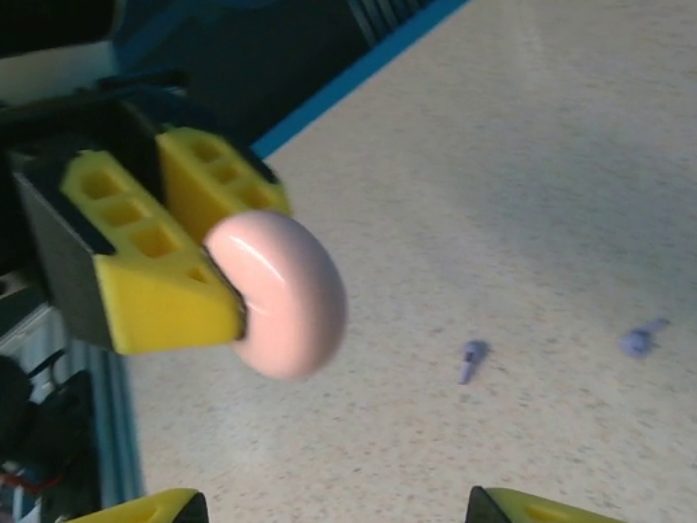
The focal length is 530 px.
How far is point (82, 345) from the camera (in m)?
0.66
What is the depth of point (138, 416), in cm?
53.7
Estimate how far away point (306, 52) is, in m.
0.71
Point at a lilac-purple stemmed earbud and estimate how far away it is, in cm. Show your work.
Position in the image: (638, 341)
Edge pixels: (623, 352), (669, 324)
Span in the image = sqrt((669 - 623)**2 + (352 - 324)**2) = 54 px
True span ~ 3.4 cm
Distance = focal length * true span / span in the image = 530 * 3.4 / 54 = 33.4 cm
